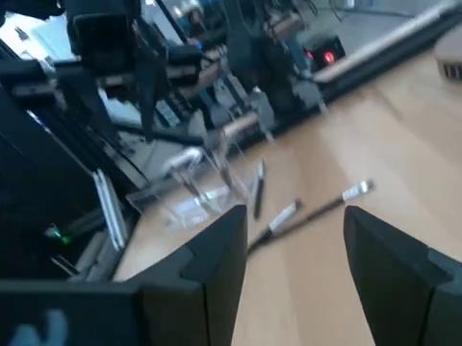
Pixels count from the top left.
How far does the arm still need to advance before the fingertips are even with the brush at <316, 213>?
22.0 cm.
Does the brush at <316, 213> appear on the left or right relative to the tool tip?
The answer is right.
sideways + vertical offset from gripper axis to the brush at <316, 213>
The gripper should go 4.5 cm right and 11.0 cm down.
